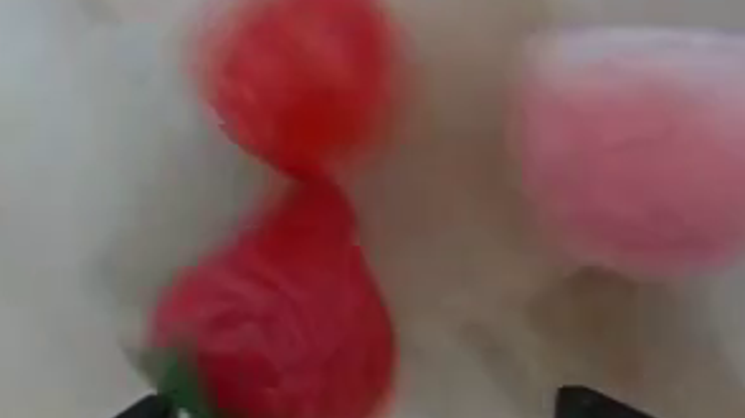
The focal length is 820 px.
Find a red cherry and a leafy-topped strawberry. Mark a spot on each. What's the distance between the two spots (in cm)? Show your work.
Red cherry: pixel (297, 34), depth ≈ 9.5 cm
Leafy-topped strawberry: pixel (269, 328), depth ≈ 9.8 cm
Difference in the image plane ≈ 3.4 cm
Depth difference = 9.8 - 9.5 = 0.3 cm
Distance = √(difference in the image plane² + depth difference²) = √(3.4² + 0.3²) = 3.4 cm
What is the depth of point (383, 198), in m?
0.113
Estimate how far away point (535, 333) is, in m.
0.113
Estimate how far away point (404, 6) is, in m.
0.108
